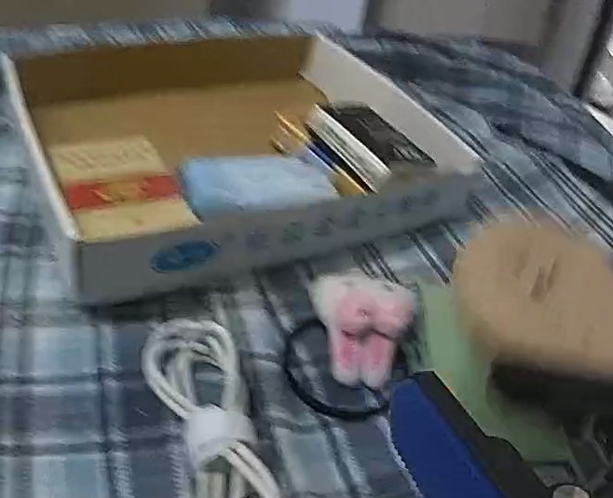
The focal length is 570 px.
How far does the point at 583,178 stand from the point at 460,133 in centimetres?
10.9

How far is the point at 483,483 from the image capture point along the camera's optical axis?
0.08m

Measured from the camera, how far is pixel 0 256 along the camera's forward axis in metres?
0.24

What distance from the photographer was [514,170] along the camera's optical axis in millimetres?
417

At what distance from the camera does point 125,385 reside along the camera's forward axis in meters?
0.21

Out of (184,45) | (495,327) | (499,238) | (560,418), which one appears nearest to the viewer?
(560,418)

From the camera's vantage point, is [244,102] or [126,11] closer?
[244,102]

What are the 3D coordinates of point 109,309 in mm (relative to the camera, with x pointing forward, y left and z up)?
(238, 85, -27)

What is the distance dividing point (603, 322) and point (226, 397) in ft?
0.44

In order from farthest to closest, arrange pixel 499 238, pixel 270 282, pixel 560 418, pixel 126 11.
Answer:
pixel 126 11
pixel 270 282
pixel 499 238
pixel 560 418

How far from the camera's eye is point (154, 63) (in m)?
0.36

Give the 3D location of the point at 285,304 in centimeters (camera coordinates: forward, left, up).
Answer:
(26.7, 0.9, -2.6)

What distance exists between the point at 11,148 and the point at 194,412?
0.715 ft

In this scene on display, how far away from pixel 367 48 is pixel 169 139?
22.5 cm

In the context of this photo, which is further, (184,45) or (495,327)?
(184,45)

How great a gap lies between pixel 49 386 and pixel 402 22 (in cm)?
159.4

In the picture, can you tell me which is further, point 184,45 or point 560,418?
point 184,45

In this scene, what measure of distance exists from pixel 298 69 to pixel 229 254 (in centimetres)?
23.6

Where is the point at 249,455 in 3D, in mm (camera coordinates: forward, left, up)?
(175, 16, -66)

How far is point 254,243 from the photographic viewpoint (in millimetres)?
257

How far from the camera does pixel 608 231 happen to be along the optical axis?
0.38m

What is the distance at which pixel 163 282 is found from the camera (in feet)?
0.79

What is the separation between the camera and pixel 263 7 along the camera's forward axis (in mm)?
1497
